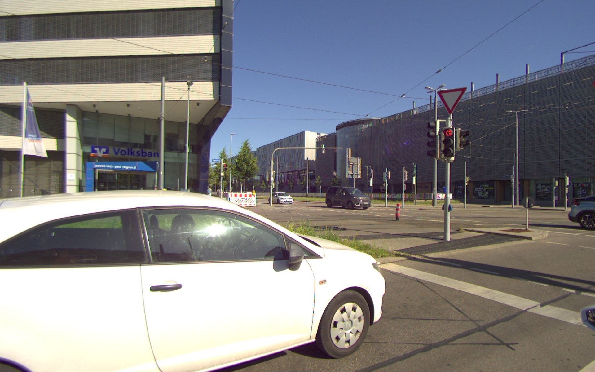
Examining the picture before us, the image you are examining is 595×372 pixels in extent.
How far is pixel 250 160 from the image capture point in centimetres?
3614

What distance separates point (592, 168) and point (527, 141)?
10.7m

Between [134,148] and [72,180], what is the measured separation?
606 centimetres

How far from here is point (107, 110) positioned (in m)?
29.5

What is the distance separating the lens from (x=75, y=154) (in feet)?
89.4

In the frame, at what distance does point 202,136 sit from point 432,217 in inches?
931

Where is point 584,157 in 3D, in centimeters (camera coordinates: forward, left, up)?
(4947, -4621, 485)

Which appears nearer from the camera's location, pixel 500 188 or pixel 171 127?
pixel 171 127

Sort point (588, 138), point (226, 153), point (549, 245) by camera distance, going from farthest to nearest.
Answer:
1. point (588, 138)
2. point (226, 153)
3. point (549, 245)

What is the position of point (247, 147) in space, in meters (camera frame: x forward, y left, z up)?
(36.66, 6.32, 4.76)

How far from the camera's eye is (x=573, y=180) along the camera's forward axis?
51121mm

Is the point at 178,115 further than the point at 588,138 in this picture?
No

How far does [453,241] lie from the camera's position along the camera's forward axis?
8.34 meters

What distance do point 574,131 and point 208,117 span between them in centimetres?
5834

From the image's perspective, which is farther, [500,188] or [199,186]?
[500,188]

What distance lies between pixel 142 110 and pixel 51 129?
36.7ft

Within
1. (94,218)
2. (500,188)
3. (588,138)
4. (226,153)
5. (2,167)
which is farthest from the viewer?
(500,188)

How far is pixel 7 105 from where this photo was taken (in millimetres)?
27065

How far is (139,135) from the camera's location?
103 feet

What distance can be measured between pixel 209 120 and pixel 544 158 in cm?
5856

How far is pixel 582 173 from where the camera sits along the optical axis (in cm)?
4962

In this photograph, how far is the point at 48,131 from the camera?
28.1m

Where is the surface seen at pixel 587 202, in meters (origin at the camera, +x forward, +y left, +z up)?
(12.49, -11.78, -0.58)
